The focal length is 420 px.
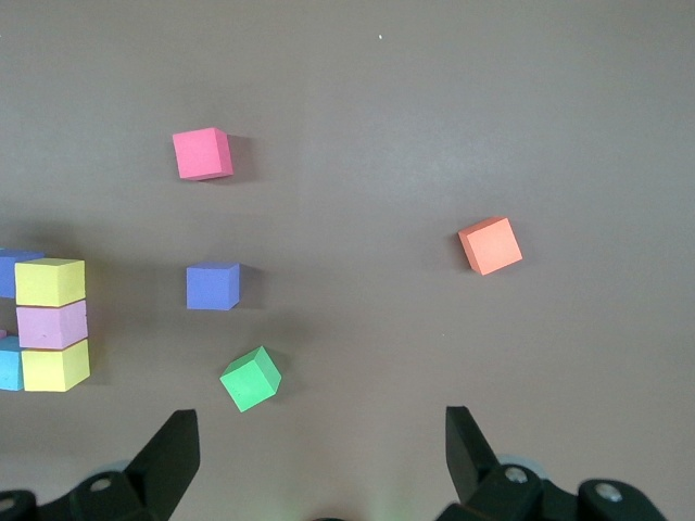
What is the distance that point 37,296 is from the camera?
59.4 cm

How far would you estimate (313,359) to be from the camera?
664mm

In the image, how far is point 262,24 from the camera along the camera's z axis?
59.5cm

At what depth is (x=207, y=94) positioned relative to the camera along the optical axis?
2.000 feet

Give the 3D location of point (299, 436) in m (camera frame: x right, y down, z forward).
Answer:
(-0.083, 0.285, 0.683)

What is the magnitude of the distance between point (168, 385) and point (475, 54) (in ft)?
2.26

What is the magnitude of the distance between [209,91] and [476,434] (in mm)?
618

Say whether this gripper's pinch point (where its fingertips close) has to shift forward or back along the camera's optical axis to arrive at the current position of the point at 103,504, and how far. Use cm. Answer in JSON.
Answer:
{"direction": "back", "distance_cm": 6.8}

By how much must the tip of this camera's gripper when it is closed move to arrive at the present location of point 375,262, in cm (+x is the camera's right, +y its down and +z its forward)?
(4.9, -6.0, 47.8)

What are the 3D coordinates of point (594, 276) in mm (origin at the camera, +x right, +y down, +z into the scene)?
(375, 21, 640)

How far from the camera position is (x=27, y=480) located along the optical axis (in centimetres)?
69.9

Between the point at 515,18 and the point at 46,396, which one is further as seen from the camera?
the point at 46,396

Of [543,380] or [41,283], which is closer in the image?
[41,283]

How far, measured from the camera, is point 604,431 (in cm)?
67.5

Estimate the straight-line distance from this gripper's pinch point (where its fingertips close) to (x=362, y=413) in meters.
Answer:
0.55

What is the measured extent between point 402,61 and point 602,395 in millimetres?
604

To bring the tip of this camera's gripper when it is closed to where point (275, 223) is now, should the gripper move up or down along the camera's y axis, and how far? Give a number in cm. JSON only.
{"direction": "up", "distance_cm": 11.9}

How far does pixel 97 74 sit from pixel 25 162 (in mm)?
173

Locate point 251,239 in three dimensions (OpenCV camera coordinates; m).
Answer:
(-0.150, -0.035, 0.639)

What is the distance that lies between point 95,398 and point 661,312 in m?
0.91

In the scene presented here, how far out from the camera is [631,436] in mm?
676

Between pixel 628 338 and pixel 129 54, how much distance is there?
86.5 centimetres

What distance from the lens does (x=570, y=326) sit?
65.1cm

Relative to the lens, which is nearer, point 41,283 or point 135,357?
point 41,283

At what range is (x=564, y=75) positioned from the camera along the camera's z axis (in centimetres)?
59.9
